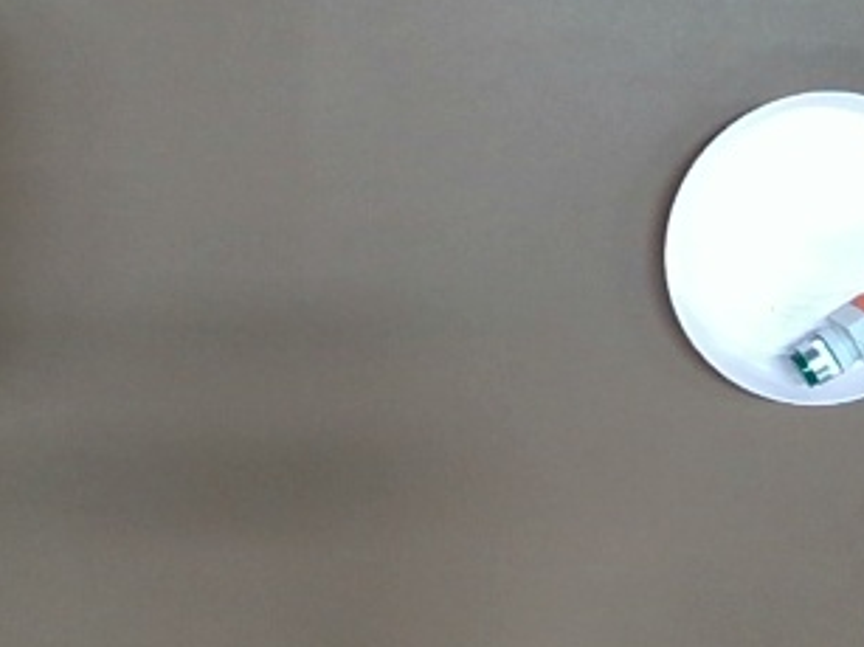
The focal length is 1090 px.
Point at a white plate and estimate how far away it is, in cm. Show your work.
Location: (828, 195)
Edge pixels: (821, 94), (821, 403)
Span in pixels = 403 - 94 = 309 px
True span ≈ 18.2 cm
Distance = focal length × true span / span in pixels = 1090 × 18.2 / 309 = 64.2 cm
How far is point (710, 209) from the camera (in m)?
0.644
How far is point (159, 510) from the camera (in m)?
0.681
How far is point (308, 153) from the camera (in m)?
0.647
